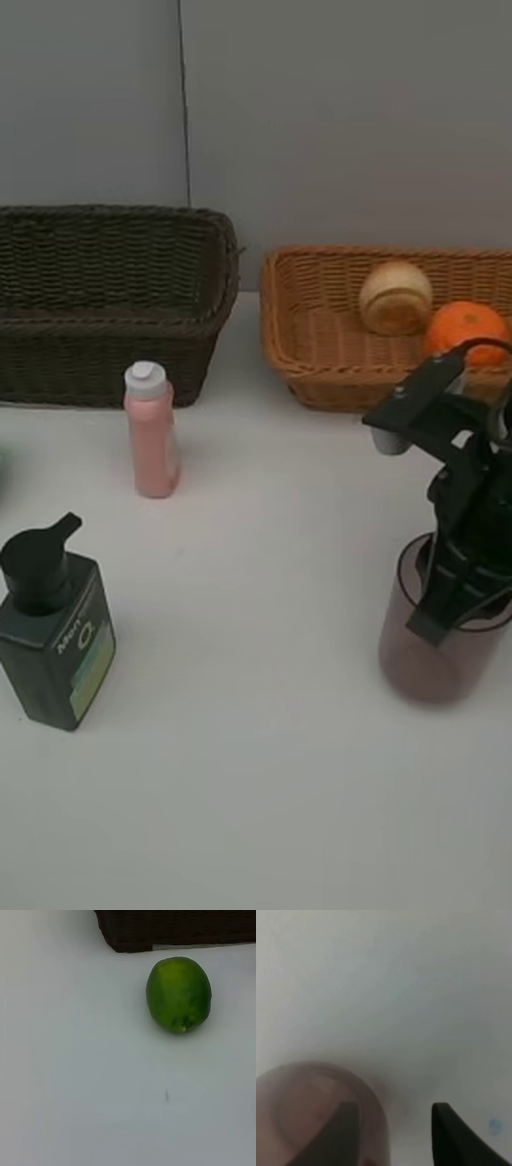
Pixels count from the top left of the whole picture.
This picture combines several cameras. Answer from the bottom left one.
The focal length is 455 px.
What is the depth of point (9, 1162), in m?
0.372
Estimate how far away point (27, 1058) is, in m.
0.439
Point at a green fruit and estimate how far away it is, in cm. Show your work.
Location: (178, 994)
Endpoints: (178, 957), (178, 1034)
Size in the image = 1034 - 957 = 77 px
Actual size: about 7.5 cm
Depth = focal length * actual size / size in the image = 455 * 7.5 / 77 = 44.3 cm
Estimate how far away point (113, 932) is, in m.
0.491
